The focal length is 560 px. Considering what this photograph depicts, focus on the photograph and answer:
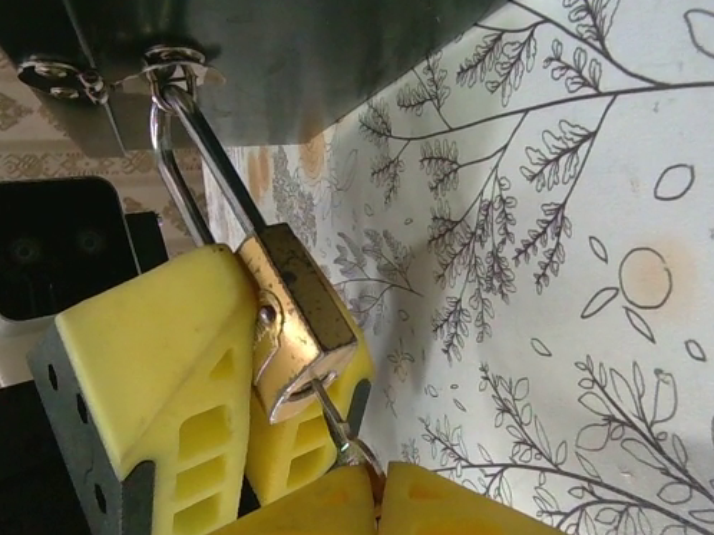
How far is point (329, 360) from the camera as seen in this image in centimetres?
9.1

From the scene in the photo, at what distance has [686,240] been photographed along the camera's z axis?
7.0 cm

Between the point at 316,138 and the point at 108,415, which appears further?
the point at 316,138

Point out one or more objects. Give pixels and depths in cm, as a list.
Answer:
- small brass padlock [296, 326]: 9.1 cm
- silvery key [336, 419]: 11.4 cm

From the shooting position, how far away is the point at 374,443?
195 mm

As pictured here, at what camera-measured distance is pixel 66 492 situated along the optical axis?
0.134m

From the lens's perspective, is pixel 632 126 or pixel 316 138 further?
pixel 316 138

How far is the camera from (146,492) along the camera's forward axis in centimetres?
9.7

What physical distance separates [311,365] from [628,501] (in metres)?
0.053

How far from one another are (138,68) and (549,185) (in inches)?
3.19

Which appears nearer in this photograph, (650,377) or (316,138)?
(650,377)

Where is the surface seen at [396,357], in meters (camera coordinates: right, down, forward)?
(0.012, 0.027, 0.168)

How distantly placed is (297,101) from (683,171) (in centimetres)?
10.7

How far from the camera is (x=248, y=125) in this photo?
17.1cm

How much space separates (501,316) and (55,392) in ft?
0.304

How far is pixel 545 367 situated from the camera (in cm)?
10.0

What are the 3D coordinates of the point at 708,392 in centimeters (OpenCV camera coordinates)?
(4.5, 1.6, 6.9)

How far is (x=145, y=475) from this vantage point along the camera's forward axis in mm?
95
